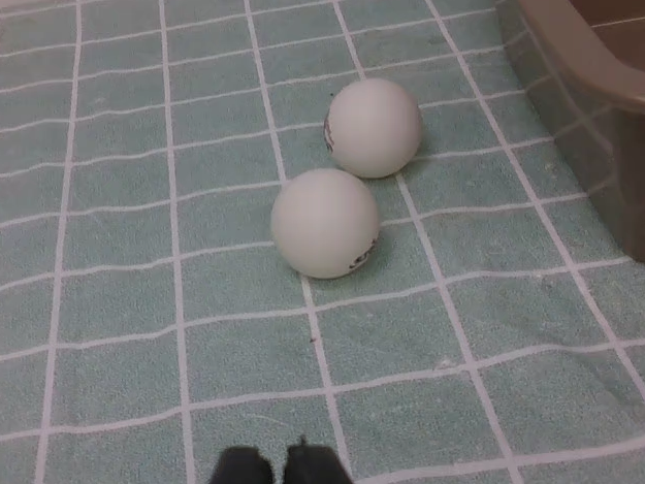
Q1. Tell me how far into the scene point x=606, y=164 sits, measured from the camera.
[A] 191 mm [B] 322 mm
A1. [B] 322 mm

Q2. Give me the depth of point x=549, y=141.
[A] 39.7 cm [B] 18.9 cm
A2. [A] 39.7 cm

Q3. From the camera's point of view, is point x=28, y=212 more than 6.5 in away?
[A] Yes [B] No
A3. [A] Yes

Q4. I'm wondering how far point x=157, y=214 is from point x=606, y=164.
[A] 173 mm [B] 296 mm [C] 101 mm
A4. [A] 173 mm

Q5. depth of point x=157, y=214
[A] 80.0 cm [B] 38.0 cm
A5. [B] 38.0 cm

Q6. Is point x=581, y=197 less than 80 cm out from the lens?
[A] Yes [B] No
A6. [A] Yes

